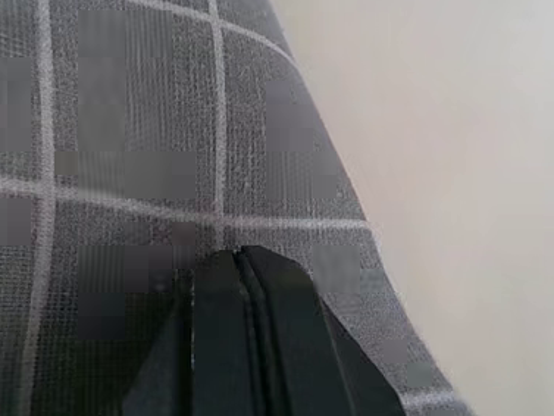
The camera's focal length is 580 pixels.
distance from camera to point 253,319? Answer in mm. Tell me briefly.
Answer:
Along the camera's viewing axis, point 253,319 is 73 mm out.
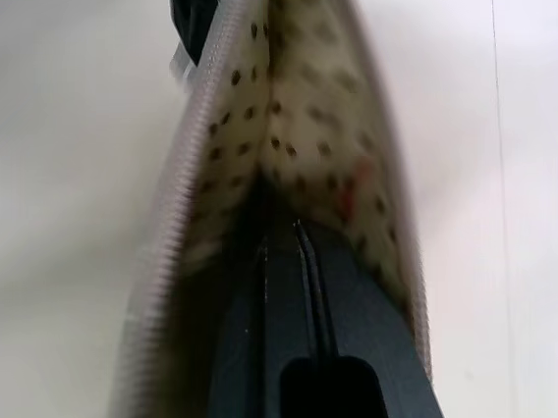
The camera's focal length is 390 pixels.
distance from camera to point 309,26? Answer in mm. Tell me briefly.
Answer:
Along the camera's viewing axis, point 309,26 is 81 mm out.
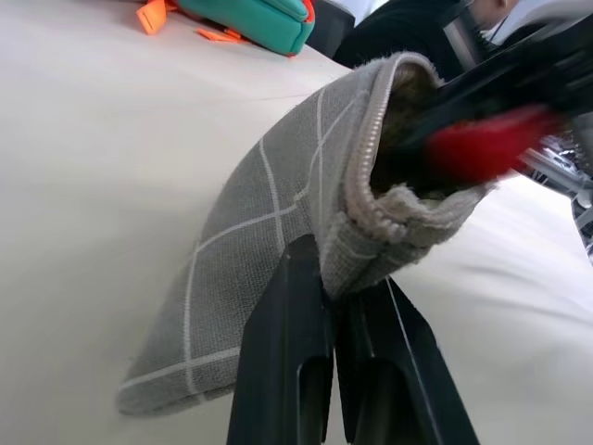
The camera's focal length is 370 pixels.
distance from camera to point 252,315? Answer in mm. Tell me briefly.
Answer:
Along the camera's viewing axis, point 252,315 is 64 mm out.
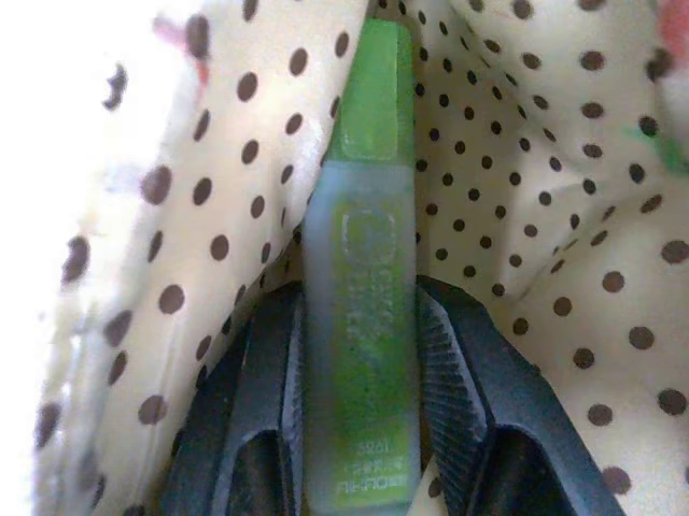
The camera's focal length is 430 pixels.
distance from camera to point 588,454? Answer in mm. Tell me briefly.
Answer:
Along the camera's viewing axis, point 588,454 is 57 mm out.
